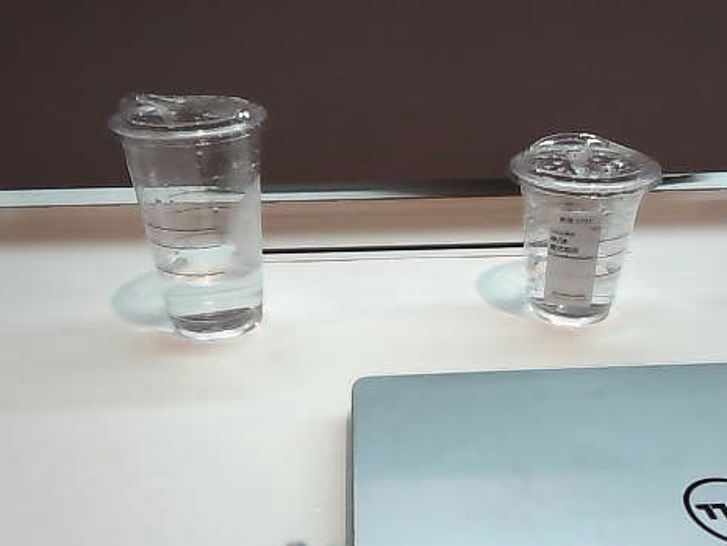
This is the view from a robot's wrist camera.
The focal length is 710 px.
The photo places the spot at pixel <407, 58> at a depth of 66.6 cm.
The spot at pixel <726, 188> appears at a camera distance of 73.8 cm.
The range from the camera to the spot at pixel <222, 376> is 44.4 cm.
Along the camera's viewing axis, the spot at pixel <404, 355> is 45.8 cm out.
The depth of the spot at pixel <710, 135> is 69.5 cm.
Looking through the camera, the spot at pixel <149, 46> is about 66.4 cm away.
Relative to the camera, the spot at pixel <97, 490> sits at a depth of 35.4 cm.
